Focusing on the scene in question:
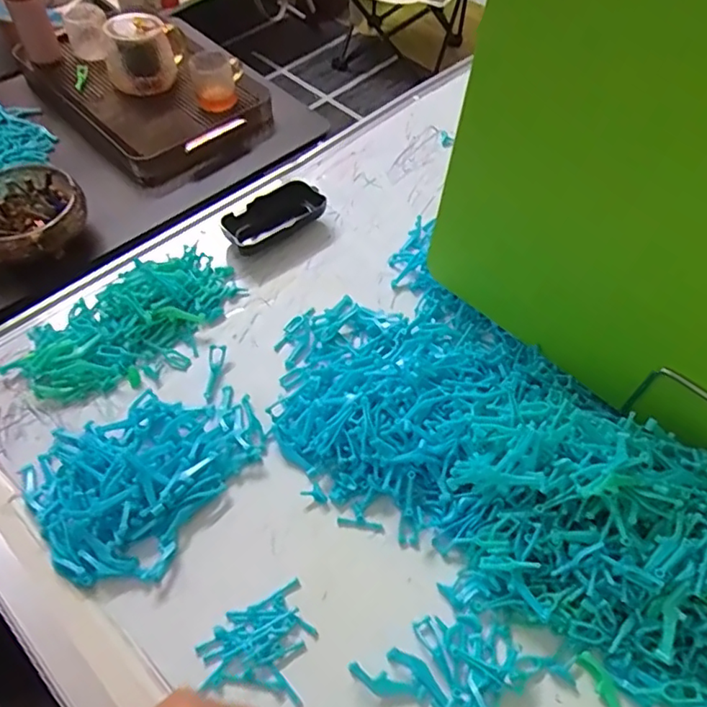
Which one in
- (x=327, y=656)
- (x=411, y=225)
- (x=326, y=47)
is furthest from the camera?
(x=326, y=47)

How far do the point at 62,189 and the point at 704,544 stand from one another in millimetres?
758

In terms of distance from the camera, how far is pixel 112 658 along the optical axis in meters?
0.374

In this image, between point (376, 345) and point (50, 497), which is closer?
point (50, 497)

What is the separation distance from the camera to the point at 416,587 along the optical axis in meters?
0.399

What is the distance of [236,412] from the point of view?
46.7 centimetres

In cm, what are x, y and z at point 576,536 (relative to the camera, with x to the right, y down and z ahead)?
(14.7, 12.0, 37.7)

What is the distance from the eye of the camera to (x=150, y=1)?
51.87 inches

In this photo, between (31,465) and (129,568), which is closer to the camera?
(129,568)

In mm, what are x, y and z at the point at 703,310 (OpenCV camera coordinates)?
(340, -42, 557)

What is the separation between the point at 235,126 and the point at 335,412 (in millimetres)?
561

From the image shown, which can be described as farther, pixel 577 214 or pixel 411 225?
pixel 411 225

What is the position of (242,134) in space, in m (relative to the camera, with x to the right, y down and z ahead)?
(-0.165, -0.326, 0.849)

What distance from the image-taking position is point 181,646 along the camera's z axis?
1.220ft

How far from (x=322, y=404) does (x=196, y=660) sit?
19.6 cm

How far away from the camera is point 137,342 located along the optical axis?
50.0cm

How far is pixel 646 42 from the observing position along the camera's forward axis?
48.2 centimetres

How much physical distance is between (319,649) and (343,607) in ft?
0.099

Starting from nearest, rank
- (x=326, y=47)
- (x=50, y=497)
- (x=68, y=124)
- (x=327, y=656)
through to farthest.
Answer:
(x=327, y=656) < (x=50, y=497) < (x=68, y=124) < (x=326, y=47)

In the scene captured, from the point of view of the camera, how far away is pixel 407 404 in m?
0.457

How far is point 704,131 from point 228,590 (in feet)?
1.841

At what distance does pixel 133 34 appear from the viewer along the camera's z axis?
0.808m

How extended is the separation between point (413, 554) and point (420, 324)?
0.205 meters
